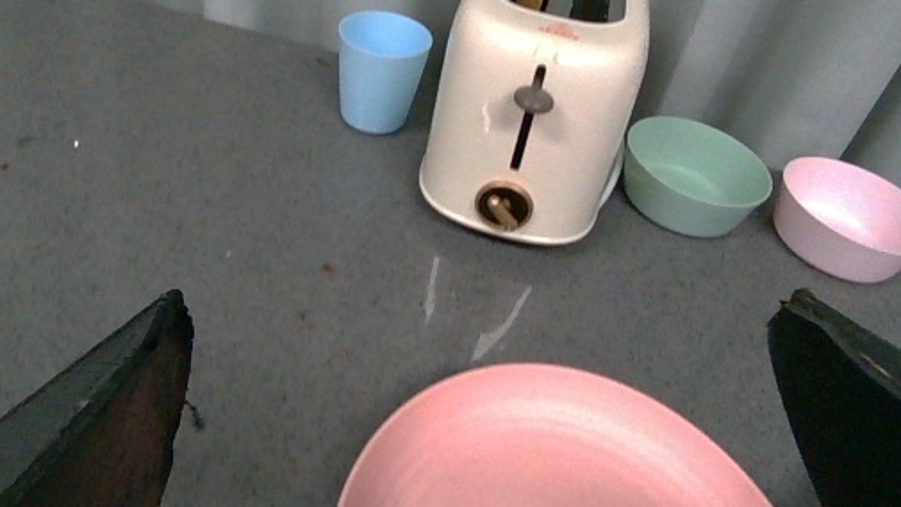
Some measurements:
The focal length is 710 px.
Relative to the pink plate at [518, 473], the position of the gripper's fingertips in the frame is higher.
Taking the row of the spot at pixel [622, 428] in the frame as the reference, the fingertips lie above it.
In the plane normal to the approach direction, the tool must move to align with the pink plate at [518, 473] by 1.8 in right and 10.4 in down.
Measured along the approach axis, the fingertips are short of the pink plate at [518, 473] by 6.7 in.
